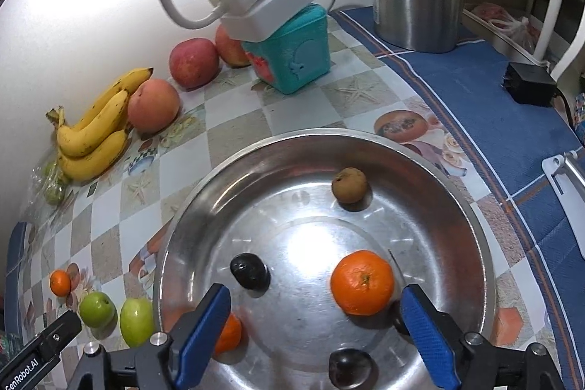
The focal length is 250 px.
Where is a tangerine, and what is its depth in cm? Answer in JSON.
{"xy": [361, 282], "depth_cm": 14.1}
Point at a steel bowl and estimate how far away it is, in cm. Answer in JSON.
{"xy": [460, 208], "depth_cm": 14.7}
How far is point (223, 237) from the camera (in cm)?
20.1
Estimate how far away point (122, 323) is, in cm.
15.5
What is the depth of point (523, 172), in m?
0.180
